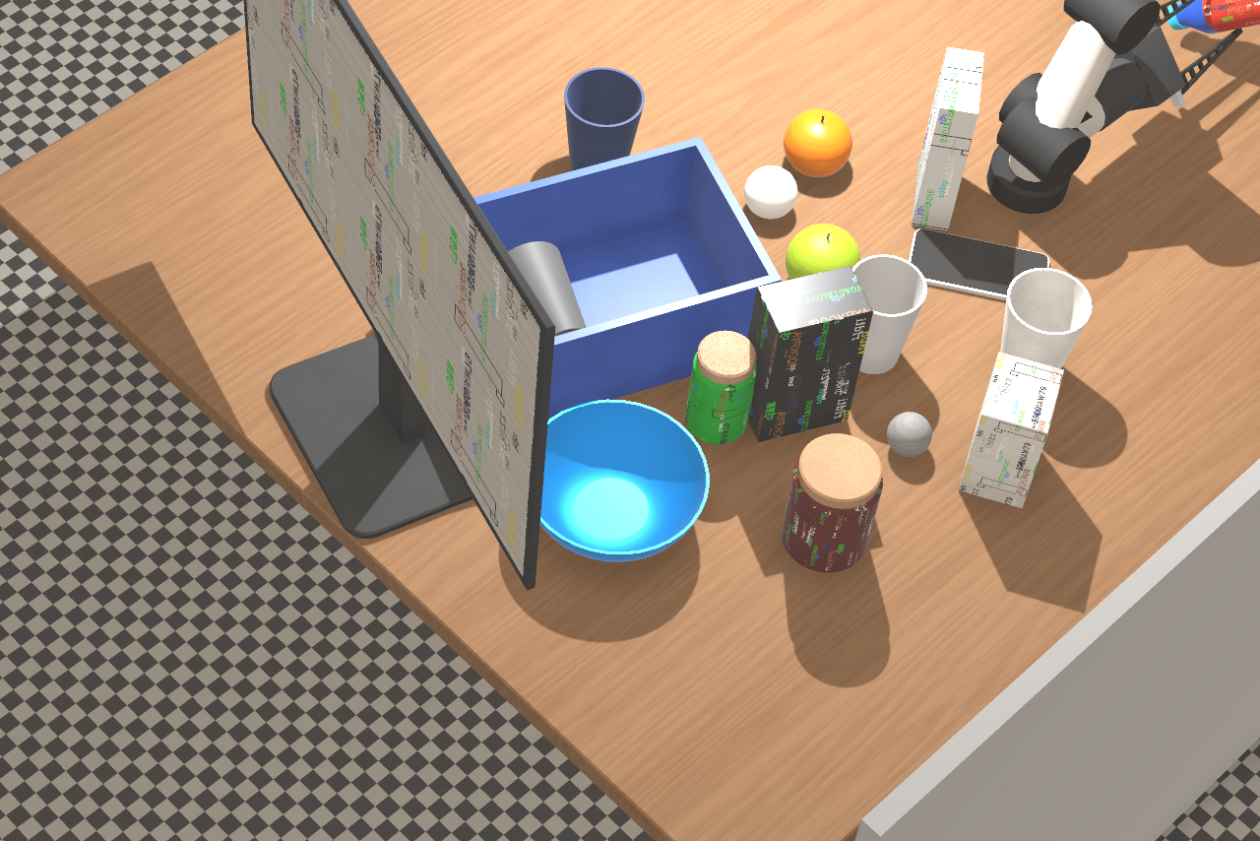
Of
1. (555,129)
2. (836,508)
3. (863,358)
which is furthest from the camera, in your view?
(555,129)

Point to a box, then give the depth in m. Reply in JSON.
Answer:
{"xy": [948, 138], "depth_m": 2.681}

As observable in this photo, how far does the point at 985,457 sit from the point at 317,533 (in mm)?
1030

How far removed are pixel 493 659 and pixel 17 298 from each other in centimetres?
126.1

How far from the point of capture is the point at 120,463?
129.79 inches

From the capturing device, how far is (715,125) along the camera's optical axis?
2.861 metres

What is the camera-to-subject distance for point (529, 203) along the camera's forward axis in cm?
264.5

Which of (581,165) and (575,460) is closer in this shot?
(575,460)

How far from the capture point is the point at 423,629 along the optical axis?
10.451 ft

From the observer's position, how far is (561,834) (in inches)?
119.55

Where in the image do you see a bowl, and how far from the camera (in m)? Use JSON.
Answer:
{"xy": [620, 481], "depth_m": 2.569}

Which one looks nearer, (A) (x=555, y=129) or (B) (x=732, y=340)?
(B) (x=732, y=340)

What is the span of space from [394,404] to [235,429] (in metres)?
0.166

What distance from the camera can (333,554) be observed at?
3239 mm

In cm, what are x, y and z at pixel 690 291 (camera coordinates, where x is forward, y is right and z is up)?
(271.8, 6.3, 13.5)

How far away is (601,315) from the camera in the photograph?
2.690 metres

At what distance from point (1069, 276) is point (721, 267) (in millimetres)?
358

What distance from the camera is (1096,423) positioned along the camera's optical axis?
2.658m

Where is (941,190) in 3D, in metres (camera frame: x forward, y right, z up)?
(2.745, 0.327, 0.241)
